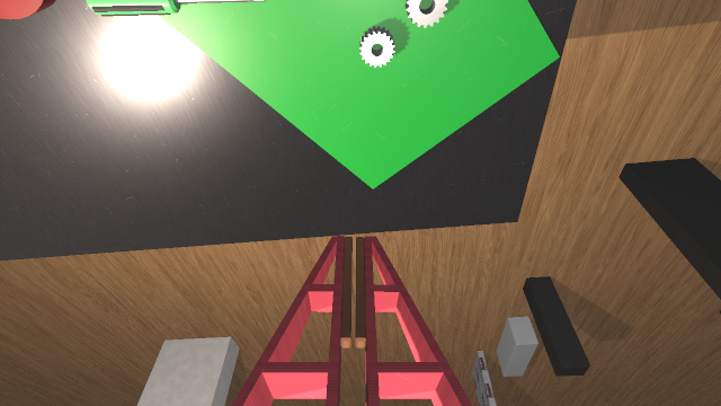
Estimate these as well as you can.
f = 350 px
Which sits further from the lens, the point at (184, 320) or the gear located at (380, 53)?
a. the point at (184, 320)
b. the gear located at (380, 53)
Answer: a.
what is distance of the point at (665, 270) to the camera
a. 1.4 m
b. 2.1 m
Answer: b.
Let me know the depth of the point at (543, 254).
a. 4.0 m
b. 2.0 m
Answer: b.
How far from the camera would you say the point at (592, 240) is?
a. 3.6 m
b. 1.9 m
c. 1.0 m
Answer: b.
